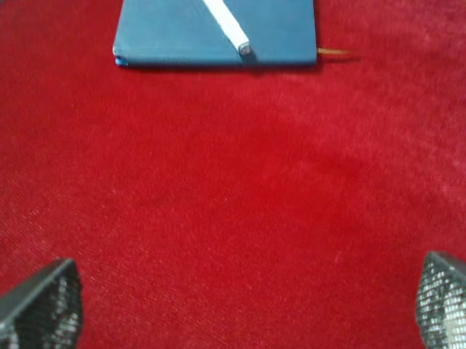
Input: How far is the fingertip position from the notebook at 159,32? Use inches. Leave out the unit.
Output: 16.1
